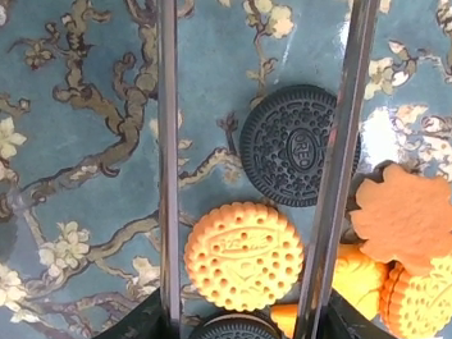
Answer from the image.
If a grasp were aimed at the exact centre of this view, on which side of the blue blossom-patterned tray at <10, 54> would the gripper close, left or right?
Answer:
right
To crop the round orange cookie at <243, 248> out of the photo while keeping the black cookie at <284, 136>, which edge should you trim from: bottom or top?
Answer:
bottom
